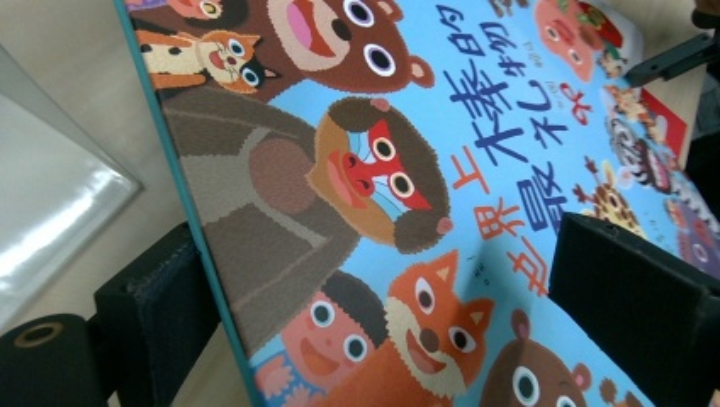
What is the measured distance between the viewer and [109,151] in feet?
0.485

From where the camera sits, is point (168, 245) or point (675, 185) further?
point (675, 185)

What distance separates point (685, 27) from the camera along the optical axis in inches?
12.75

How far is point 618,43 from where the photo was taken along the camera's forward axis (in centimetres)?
23.9

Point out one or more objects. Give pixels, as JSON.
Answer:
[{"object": "picture book", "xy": [474, 153]}]

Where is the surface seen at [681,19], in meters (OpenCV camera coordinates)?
(0.286, -0.164, 0.327)

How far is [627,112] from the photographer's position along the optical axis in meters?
0.209

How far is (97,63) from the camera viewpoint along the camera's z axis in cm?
15.6

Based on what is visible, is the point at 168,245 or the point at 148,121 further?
the point at 148,121

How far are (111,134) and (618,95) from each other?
262mm

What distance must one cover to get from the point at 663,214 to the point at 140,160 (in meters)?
0.248

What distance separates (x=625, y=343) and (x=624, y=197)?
0.412ft

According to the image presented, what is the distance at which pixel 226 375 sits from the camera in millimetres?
137

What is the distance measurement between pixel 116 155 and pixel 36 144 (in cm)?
2.6

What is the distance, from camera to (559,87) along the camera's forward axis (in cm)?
18.4

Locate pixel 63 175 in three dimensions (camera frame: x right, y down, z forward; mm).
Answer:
(-112, -11, 138)

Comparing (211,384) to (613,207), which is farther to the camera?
(613,207)

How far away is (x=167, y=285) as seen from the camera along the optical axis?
0.064 metres
